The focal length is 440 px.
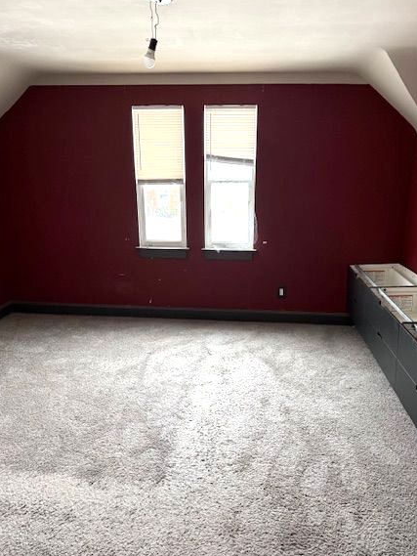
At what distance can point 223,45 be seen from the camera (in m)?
3.31

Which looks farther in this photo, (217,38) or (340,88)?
(340,88)

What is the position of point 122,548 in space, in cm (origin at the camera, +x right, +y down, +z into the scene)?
(-39, 121, 195)

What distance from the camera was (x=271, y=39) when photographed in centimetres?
313

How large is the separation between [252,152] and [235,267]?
3.91 feet

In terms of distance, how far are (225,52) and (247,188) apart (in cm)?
140

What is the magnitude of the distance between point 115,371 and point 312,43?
296 centimetres

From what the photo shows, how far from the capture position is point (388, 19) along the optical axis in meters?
2.58

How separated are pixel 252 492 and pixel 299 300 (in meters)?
2.73

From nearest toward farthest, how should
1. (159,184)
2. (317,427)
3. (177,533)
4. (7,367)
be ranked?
(177,533) → (317,427) → (7,367) → (159,184)

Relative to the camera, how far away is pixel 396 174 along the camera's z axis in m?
4.31

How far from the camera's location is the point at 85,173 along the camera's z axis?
15.4ft

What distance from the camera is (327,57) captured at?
3.58 metres

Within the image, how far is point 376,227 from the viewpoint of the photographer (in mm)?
4461

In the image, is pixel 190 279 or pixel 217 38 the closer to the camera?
pixel 217 38

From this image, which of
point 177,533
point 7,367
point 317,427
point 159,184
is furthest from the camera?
point 159,184

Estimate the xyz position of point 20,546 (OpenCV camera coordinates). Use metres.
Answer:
(-0.85, 1.21, 1.97)

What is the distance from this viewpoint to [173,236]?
482 centimetres

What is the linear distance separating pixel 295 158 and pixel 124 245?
79.6 inches

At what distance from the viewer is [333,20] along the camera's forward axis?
2.66 m

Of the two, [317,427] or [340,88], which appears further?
[340,88]

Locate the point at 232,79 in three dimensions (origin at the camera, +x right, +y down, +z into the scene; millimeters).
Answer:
(238, -1925, 4316)

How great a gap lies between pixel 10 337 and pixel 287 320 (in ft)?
9.43
